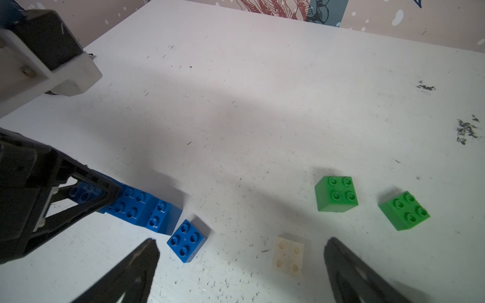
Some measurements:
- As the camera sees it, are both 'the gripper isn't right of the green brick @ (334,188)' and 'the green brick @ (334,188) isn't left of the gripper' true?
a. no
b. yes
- b. yes
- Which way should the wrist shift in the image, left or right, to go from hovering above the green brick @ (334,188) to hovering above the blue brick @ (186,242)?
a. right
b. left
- b. left
